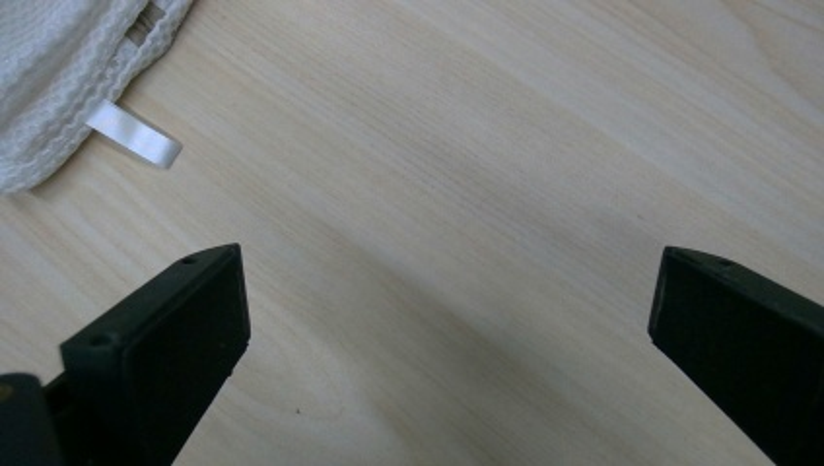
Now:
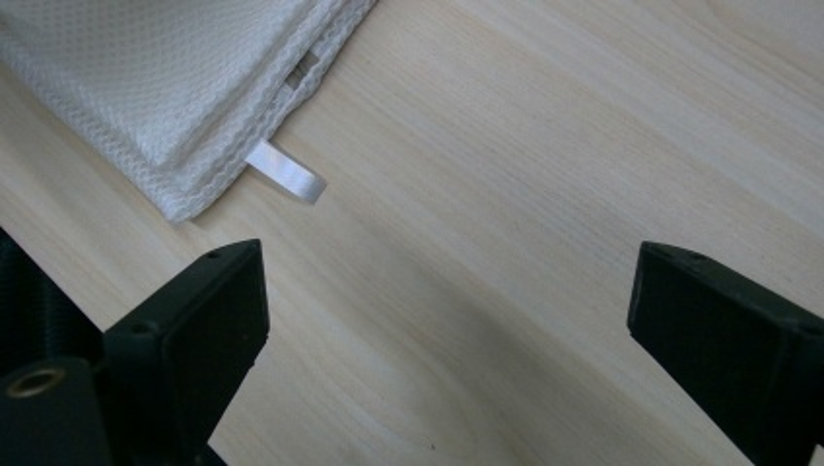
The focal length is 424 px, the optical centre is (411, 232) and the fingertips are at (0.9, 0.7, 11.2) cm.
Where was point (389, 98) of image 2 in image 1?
[246, 53]
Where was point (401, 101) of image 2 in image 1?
[258, 57]
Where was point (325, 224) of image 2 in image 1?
[181, 188]
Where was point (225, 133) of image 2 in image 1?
[56, 92]
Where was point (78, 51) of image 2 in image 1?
out of view
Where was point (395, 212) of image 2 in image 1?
[255, 172]
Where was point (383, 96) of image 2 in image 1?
[240, 52]
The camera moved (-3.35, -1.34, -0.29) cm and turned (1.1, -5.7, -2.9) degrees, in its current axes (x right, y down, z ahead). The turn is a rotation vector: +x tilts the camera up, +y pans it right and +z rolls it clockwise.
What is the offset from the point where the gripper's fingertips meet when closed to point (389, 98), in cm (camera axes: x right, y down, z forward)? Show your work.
In image 1: (246, 53)
Lens distortion: small
Without the rotation = (246, 53) rotated by (-1.1, 5.7, 2.9) degrees = (303, 61)
Disparity in x = 303 - 389 = -86 px
Pixels from centre = 303 - 411 = -108 px
Depth = (focal length * move right - pixels from centre * move ahead) / disparity = (424 * (-3.35) - (-108) * (-0.29)) / (-86) = (-1420.4 - 31.32) / (-86) = -1451.72 / (-86) = 16.9 cm
Right of the camera = (x - centre x) * depth / focal length = (389 - 411) * 16.9 / 424 = -0.9 cm
Down from the camera = (y - centre y) * depth / focal length = (98 - 232) * 16.9 / 424 = -5.3 cm
Offset = (right, down, depth) - fingertips = (-0.9, -5.3, 16.9) - (0.9, 0.7, 11.2) = (-1.8, -6.0, 5.7) cm
If I closed now, would that point be between the fingertips? no
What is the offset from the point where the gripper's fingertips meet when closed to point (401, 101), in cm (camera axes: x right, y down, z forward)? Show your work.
In image 1: (258, 57)
Lens distortion: small
Without the rotation = (258, 57) rotated by (-1.1, 5.7, 2.9) degrees = (314, 65)
Disparity in x = 314 - 401 = -87 px
Pixels from centre = 314 - 411 = -97 px
Depth = (focal length * move right - pixels from centre * move ahead) / disparity = (424 * (-3.35) - (-97) * (-0.29)) / (-87) = (-1420.4 - 28.13) / (-87) = -1448.53 / (-87) = 16.6 cm
Right of the camera = (x - centre x) * depth / focal length = (401 - 411) * 16.6 / 424 = -0.4 cm
Down from the camera = (y - centre y) * depth / focal length = (101 - 232) * 16.6 / 424 = -5.1 cm
Offset = (right, down, depth) - fingertips = (-0.4, -5.1, 16.6) - (0.9, 0.7, 11.2) = (-1.3, -5.8, 5.4) cm
If I closed now, would that point be between the fingertips? no
